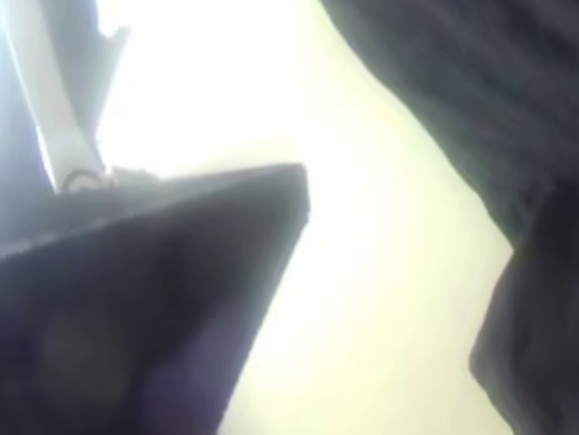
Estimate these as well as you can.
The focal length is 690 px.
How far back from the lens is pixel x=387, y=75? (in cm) 46.0 centimetres
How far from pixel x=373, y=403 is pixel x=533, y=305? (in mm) 161 millimetres
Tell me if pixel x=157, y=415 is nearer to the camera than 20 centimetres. yes
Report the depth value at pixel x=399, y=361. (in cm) 43.9 centimetres
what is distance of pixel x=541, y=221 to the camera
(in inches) 13.1 inches
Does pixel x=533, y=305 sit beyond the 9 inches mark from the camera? yes
